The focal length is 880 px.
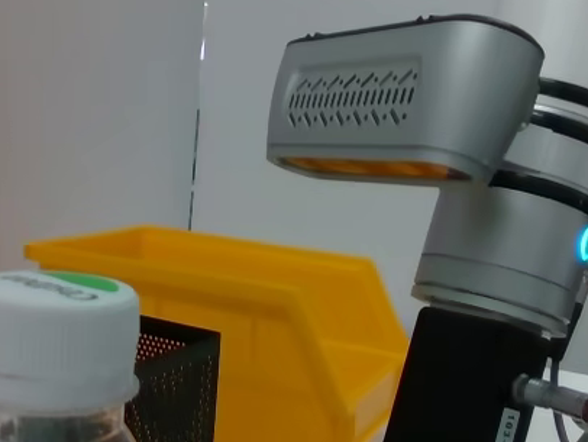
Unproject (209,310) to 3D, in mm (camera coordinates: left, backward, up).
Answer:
(49, -502, -52)

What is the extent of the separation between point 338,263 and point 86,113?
0.946 feet

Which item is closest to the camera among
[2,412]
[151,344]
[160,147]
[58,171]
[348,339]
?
[2,412]

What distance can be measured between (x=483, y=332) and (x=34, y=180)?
501mm

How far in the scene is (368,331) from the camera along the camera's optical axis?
604mm

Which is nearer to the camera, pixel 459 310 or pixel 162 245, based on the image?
pixel 459 310

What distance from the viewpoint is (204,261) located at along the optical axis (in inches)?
25.35

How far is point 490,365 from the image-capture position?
0.291 metres

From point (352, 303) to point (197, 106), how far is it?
0.420 meters

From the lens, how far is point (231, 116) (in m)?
0.951

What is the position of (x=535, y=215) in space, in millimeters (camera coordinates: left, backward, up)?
(-77, -290, 2)

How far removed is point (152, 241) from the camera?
2.172 feet

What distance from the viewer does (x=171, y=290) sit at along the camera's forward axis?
1.668ft

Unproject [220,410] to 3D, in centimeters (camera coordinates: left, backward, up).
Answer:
(4.3, -51.0, -11.1)

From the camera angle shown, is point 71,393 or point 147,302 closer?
point 71,393

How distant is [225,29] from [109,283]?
0.804m

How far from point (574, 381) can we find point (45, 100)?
51.6cm

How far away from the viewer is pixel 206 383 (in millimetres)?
407

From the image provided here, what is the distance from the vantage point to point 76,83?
2.445 ft

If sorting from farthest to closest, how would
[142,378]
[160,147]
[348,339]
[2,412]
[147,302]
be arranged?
[160,147] > [348,339] > [147,302] > [142,378] > [2,412]

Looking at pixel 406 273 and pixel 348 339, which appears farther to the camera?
pixel 406 273

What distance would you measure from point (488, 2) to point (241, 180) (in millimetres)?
304

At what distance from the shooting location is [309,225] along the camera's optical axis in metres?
0.937
